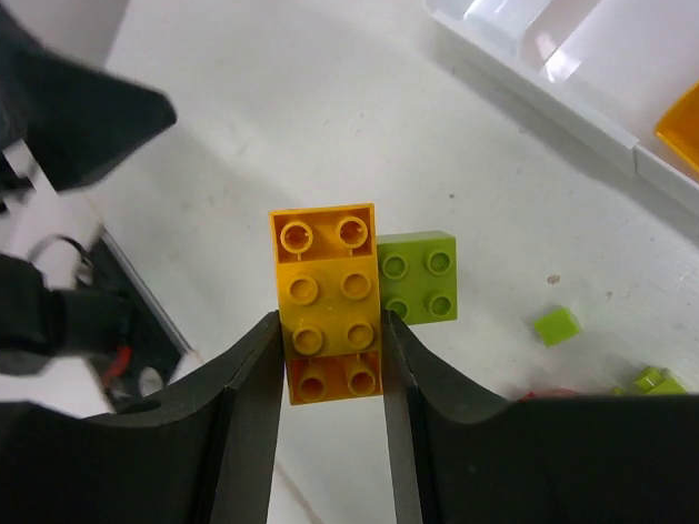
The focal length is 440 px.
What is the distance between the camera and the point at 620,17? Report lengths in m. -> 0.202 meters.
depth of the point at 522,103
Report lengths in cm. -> 22.9 centimeters.
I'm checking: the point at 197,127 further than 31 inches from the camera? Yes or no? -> No.
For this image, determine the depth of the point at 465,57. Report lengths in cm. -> 24.9 centimeters.
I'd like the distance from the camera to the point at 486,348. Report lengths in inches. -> 9.0 inches.
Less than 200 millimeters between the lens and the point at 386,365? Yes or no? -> Yes.
